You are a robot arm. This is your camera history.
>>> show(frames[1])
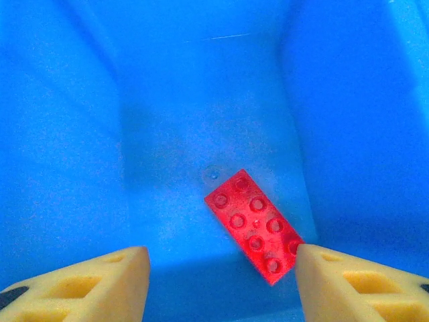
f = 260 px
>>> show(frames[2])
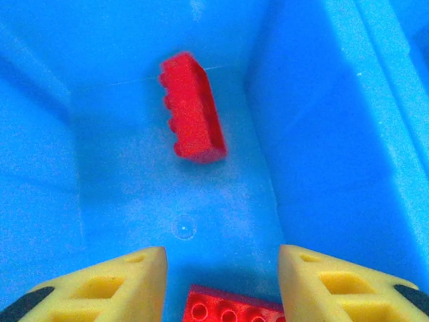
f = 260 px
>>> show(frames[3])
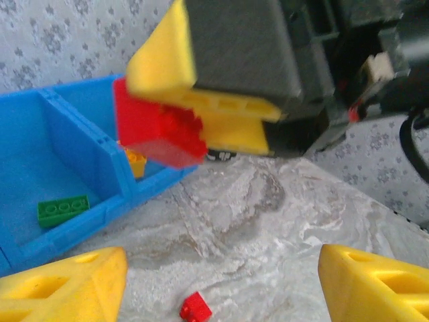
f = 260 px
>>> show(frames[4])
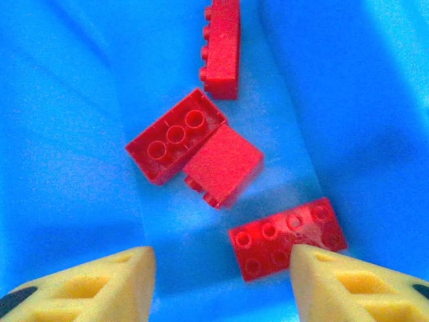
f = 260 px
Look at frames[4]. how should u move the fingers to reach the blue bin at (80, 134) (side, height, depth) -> 7.6 centimeters to the left; 2.4 centimeters up; 6.5 centimeters forward
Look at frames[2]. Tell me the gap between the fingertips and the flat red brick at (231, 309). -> approximately 6.8 centimeters
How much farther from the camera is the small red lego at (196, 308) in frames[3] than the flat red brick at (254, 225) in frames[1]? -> 14.7 centimeters
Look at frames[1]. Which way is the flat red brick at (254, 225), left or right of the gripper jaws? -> right
